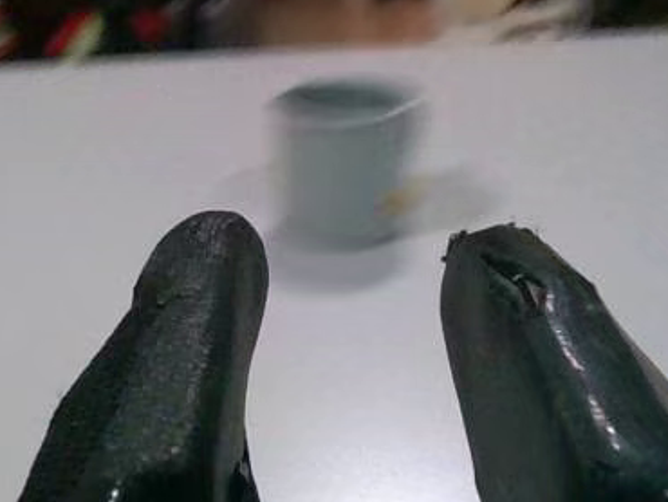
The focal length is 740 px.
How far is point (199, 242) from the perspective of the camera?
0.285ft

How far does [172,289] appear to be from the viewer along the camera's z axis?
0.077 meters

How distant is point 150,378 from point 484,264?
4.2 cm

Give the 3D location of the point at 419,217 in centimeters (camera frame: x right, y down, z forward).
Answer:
(5.2, -2.1, 45.6)

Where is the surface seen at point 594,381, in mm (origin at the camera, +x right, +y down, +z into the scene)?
(23, 11, 67)

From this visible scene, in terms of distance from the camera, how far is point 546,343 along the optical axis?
0.071m

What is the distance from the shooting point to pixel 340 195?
1.322 feet

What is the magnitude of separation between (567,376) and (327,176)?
1.097ft

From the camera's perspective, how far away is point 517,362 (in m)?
0.074

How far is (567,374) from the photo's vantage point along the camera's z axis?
0.223 feet

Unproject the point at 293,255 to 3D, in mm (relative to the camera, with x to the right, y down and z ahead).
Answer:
(-24, 2, 422)

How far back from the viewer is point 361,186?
403mm

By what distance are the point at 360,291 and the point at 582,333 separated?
321mm

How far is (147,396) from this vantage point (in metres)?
0.064

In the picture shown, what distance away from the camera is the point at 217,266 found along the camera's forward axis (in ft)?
0.269
